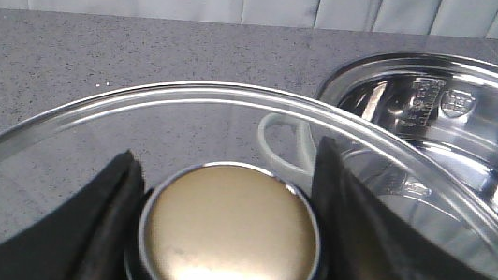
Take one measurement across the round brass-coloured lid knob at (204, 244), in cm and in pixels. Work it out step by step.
True size ≈ 3.7 cm
Endpoints: (141, 257), (314, 222)
Apparent size = √((314 − 141)² + (257 − 222)²) = 177 px
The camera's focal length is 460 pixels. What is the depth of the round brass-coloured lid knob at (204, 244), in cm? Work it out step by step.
Depth = focal length × true size ÷ apparent size = 460 × 3.7 ÷ 177 = 9.6 cm
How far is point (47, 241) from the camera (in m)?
0.08
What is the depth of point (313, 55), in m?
0.66
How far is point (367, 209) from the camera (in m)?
0.09
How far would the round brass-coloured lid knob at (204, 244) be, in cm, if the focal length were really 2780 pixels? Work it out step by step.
Depth = focal length × true size ÷ apparent size = 2780 × 3.7 ÷ 177 = 58.1 cm
